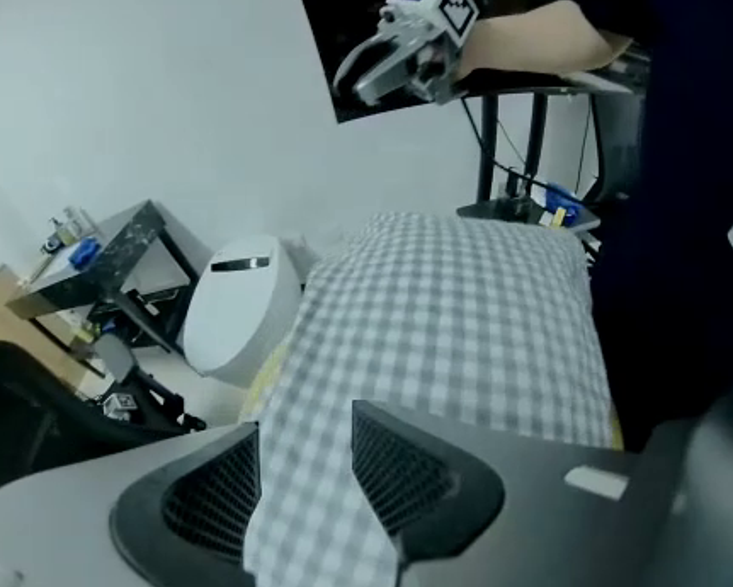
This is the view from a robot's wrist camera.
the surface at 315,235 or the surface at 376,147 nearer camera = The surface at 376,147.
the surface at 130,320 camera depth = 1011 millimeters.
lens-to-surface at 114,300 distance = 655 millimeters.
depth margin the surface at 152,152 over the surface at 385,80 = 485 millimeters.
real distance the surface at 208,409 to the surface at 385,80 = 1401 millimeters.
